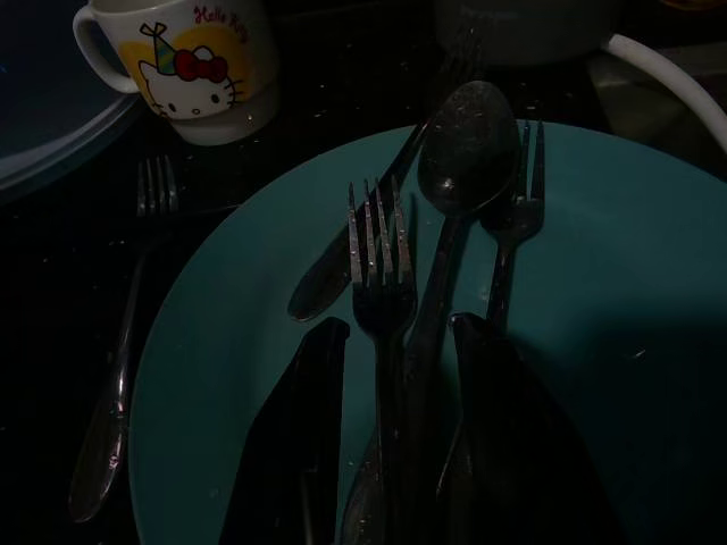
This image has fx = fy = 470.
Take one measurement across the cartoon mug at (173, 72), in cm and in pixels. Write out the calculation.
Actual size ~ 10.8 cm
Edge pixels: (97, 72), (276, 72)
Size in pixels = 276 - 97 = 179 px
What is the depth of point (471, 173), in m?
0.18
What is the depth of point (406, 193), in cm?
20.1
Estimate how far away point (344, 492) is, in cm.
13.6
